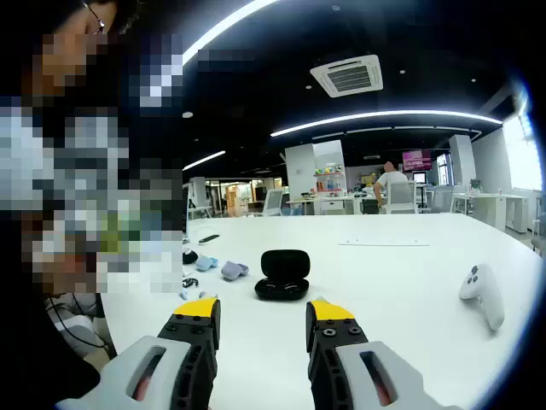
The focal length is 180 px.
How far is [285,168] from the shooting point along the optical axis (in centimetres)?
537.0

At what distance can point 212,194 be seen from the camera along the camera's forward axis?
17.465ft

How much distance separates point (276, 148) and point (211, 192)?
243.1 centimetres

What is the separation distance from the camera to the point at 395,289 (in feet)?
0.749

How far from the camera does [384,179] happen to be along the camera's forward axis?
2.021m

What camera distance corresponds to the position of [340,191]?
11.892ft

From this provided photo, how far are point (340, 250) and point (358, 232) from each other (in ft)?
0.675

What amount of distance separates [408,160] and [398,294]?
3.178m

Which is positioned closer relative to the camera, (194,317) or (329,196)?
(194,317)

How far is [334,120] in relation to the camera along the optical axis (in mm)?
3322

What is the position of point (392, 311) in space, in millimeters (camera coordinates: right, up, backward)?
(178, -135, -182)

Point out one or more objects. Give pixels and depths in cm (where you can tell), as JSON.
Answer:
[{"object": "small pouch", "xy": [234, 271], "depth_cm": 36.3}, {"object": "bench", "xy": [401, 282], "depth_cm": 24.3}, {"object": "controller", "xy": [483, 290]}, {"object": "open earbud case", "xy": [283, 273], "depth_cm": 32.0}]

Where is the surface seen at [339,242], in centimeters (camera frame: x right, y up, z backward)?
(23.5, -8.4, -54.4)

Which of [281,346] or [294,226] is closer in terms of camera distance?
[281,346]

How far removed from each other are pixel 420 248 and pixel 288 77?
2.628m

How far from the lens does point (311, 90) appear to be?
7.540ft

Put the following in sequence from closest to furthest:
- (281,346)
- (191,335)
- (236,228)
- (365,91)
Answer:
(191,335) < (281,346) < (236,228) < (365,91)

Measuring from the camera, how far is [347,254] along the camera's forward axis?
433 millimetres
